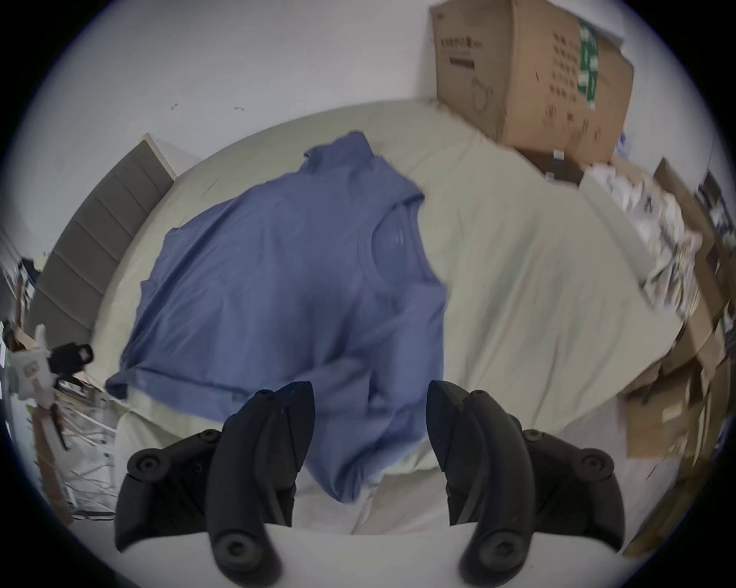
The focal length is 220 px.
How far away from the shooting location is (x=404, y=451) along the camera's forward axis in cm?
17.0

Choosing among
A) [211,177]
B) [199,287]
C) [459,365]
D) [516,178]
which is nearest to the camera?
[459,365]

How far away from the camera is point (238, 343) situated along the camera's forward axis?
0.25 meters

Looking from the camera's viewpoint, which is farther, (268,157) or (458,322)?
(268,157)

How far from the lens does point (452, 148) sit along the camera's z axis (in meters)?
0.41

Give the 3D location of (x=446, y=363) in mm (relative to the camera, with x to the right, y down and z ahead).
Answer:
(81, 71, 210)

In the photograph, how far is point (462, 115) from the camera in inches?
21.48

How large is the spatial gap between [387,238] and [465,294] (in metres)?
0.13

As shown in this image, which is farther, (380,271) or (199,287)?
(199,287)

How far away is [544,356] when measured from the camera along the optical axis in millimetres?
191

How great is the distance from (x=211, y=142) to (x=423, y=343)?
1.34 m

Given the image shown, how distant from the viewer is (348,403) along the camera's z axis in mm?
191

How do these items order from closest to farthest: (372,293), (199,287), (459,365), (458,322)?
(459,365) → (458,322) → (372,293) → (199,287)

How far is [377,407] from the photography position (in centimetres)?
19.1

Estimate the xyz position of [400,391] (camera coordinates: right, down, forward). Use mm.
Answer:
(32, 93, 195)

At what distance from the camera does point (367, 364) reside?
218 millimetres

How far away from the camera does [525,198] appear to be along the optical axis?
313mm

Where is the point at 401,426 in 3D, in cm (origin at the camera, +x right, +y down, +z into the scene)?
(3.2, 12.7, 18.3)

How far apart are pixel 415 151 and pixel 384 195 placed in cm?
20.4

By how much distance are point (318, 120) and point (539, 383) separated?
1.00m

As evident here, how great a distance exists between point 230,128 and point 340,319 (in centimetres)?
118.5

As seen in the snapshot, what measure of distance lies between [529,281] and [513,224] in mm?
106
